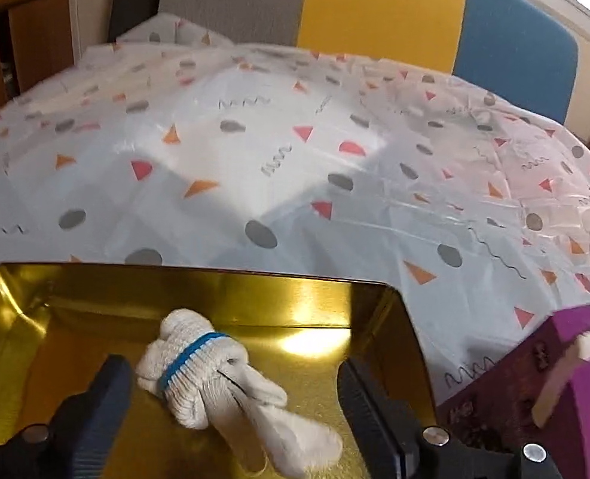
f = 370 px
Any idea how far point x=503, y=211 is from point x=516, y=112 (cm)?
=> 36 centimeters
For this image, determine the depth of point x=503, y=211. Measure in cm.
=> 48 centimeters
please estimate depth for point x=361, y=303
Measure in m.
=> 0.24 meters
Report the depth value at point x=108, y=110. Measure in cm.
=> 42 centimeters
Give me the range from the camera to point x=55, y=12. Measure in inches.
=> 36 inches
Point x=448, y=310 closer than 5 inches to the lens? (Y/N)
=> N
